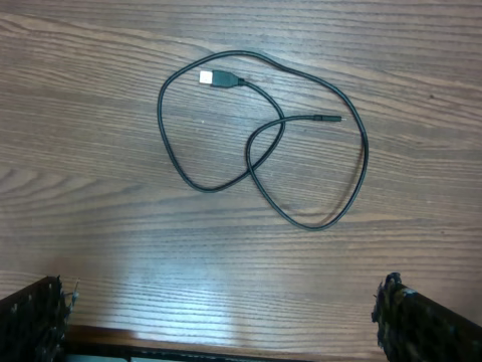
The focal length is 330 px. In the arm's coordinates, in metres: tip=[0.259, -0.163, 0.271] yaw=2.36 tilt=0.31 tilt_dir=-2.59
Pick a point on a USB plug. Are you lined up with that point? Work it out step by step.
USB plug: pixel (219, 78)
Spot straight below the gripper: (206, 173)
Error right in the picture ≈ 0.013 m
Error up in the picture ≈ 0.103 m
Picture right, in the arm's axes = (cos(yaw), sin(yaw)) = (cos(2.36), sin(2.36)) = (-0.710, 0.704)
Picture up, in the arm's axes = (-sin(yaw), cos(yaw)) = (-0.704, -0.710)
Move = error right * picture right + error up * picture up = 0.013 * (-0.710, 0.704) + 0.103 * (-0.704, -0.710) = (-0.082, -0.064) m
Goal = tip + move = (0.259, -0.163) + (-0.082, -0.064) = (0.177, -0.227) m
Length of the move = sqrt((-0.082)^2 + (-0.064)^2) = 0.104 m
Lined up (within 0.02 m)? 0.104 >= 0.02, so no
